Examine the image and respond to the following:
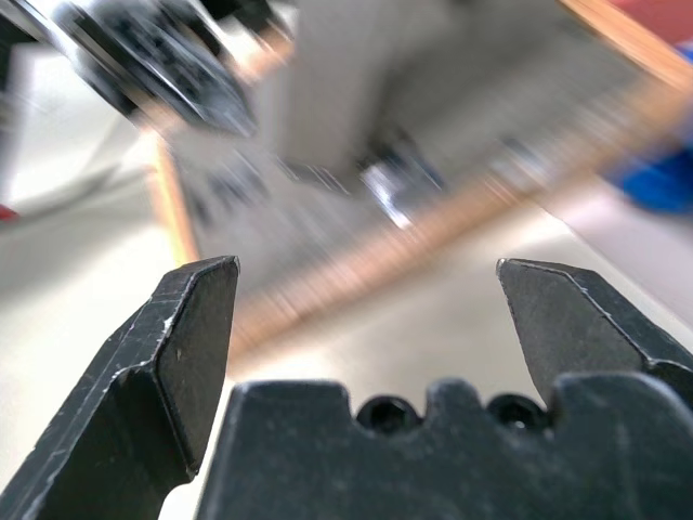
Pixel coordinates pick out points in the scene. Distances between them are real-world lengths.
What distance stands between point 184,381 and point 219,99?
14.4 centimetres

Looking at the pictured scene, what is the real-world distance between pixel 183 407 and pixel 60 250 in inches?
12.37

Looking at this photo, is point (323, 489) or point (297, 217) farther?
point (297, 217)

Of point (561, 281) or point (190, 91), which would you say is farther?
point (190, 91)

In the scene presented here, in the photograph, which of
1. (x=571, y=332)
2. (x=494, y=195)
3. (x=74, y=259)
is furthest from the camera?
(x=74, y=259)

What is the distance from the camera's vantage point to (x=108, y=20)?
171 millimetres

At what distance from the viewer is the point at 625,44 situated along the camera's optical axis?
138mm

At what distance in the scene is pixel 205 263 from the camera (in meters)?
0.090

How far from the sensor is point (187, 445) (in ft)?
0.217

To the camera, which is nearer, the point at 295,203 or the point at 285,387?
the point at 285,387

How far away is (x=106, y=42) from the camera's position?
17.0 centimetres

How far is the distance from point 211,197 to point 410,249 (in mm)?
84

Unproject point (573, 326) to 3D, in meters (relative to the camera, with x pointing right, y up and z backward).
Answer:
(0.041, -0.012, -0.074)

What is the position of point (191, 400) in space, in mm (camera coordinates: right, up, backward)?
(-24, -22, -68)

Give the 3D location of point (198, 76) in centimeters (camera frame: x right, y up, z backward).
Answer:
(-6.0, 7.7, -17.8)

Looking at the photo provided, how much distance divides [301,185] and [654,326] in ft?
0.400

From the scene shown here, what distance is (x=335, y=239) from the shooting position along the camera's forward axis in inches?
5.93

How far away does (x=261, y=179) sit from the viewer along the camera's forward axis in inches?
6.62

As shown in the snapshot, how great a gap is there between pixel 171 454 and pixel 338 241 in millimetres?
96

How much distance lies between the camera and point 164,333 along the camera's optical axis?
0.063m

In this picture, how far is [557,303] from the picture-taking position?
0.263ft

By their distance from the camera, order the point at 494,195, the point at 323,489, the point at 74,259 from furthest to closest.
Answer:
the point at 74,259, the point at 494,195, the point at 323,489
